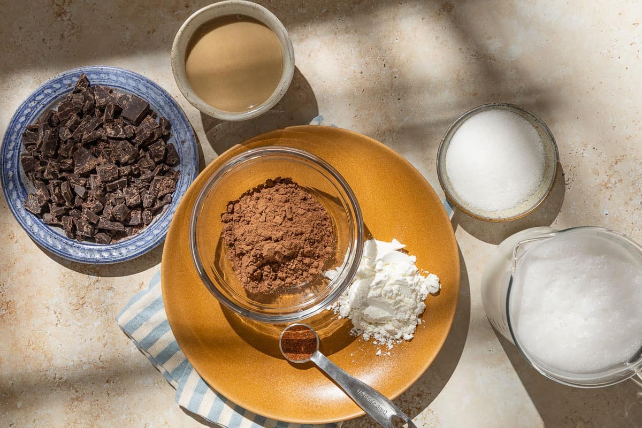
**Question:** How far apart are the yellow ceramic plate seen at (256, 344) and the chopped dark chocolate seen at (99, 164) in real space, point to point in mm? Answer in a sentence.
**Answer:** The yellow ceramic plate seen at (256, 344) and the chopped dark chocolate seen at (99, 164) sit about 181 millimetres from each other.

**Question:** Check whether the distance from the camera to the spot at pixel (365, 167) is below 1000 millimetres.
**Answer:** yes

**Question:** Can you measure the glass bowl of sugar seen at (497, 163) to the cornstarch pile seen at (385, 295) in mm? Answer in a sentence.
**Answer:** A straight line from the glass bowl of sugar seen at (497, 163) to the cornstarch pile seen at (385, 295) would be 130 millimetres long.

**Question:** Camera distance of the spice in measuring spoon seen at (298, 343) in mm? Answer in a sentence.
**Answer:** The camera sees the spice in measuring spoon seen at (298, 343) at a depth of 442 millimetres.

